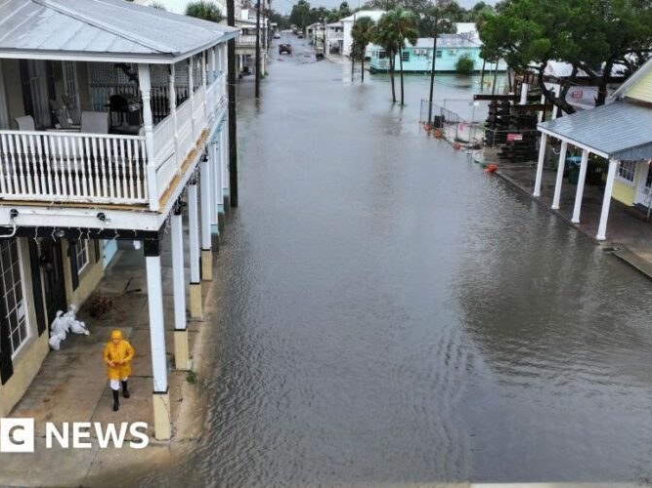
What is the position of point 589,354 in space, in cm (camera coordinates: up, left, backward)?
(-210, -499, -1226)

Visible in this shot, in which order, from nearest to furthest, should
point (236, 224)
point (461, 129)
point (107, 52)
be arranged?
point (107, 52) → point (236, 224) → point (461, 129)

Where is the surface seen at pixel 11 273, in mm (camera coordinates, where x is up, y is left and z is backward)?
(-455, 4799, -9955)

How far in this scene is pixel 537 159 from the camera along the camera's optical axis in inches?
1166

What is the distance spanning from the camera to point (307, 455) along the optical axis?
9.18 metres

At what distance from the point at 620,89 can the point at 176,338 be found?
18.2 m

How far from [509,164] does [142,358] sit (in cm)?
2158

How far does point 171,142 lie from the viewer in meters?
9.38

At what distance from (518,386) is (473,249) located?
283 inches

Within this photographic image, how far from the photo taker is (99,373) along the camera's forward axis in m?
10.9

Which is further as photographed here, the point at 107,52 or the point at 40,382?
the point at 40,382

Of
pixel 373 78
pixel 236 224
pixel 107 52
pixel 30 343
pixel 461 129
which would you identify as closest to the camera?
pixel 107 52

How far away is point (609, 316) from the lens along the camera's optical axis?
13.9m

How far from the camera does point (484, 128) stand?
113ft

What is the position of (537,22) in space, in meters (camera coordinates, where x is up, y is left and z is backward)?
(8.35, -7.96, -24.48)

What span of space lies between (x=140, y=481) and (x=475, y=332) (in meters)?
7.25

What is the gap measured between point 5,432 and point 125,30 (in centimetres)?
579

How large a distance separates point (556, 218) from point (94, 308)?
1459 centimetres

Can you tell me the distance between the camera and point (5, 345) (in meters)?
9.46

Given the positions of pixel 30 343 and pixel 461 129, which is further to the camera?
pixel 461 129

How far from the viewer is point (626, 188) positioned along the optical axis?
874 inches

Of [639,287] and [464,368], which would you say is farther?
[639,287]

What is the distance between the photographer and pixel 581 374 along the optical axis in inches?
454
